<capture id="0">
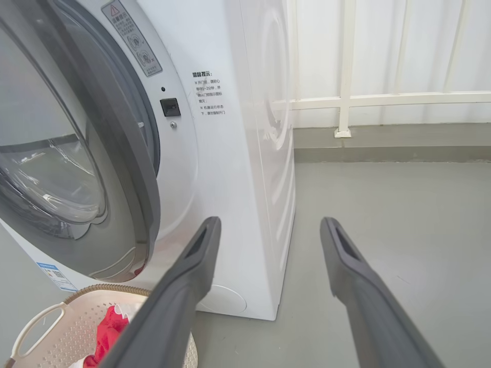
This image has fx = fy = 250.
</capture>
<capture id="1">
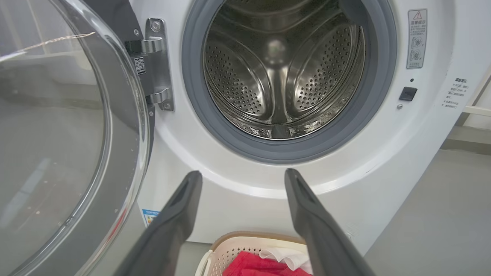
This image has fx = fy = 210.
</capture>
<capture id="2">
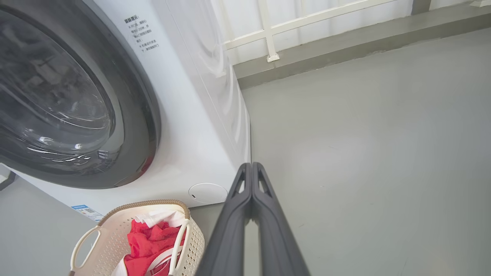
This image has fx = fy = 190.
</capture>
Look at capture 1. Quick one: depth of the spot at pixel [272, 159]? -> 17.6 inches.
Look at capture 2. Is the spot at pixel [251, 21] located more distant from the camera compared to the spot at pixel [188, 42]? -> Yes.
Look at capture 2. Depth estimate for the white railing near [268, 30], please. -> 44.3 inches.
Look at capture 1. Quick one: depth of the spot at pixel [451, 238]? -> 27.7 inches.
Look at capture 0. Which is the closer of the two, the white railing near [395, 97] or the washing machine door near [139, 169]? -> The washing machine door.
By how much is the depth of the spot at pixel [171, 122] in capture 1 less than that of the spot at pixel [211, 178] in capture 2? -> 4.4 inches.
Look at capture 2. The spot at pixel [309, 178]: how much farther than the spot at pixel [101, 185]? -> 4.9 inches.
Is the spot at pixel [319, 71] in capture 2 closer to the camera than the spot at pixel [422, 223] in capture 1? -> No.
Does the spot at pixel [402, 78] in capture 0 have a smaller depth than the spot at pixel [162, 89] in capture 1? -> No.
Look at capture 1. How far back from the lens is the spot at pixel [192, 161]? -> 17.2 inches.
